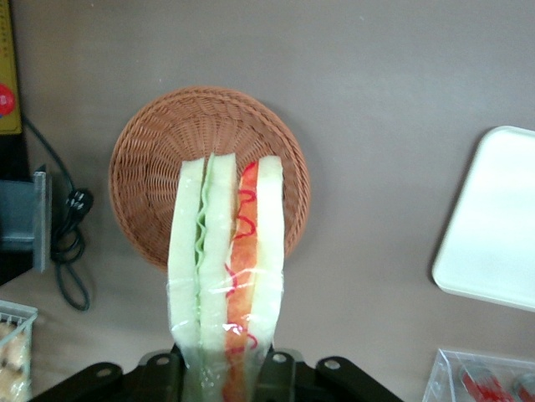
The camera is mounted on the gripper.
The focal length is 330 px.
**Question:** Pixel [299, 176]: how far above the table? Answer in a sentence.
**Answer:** Relative to the table, the height of pixel [299, 176] is 5.8 cm.

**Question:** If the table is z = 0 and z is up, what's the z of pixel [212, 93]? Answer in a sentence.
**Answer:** Measured up from the table, pixel [212, 93] is at 4.9 cm.

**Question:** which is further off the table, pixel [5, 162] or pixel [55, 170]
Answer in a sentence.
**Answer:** Of pixel [5, 162] and pixel [55, 170], pixel [5, 162] is higher.

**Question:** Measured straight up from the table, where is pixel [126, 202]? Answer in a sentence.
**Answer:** Measured up from the table, pixel [126, 202] is at 4.0 cm.

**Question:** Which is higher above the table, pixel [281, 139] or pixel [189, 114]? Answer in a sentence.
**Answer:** Of pixel [281, 139] and pixel [189, 114], pixel [281, 139] is higher.

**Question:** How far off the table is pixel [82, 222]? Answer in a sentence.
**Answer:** Relative to the table, the height of pixel [82, 222] is 0.0 cm.

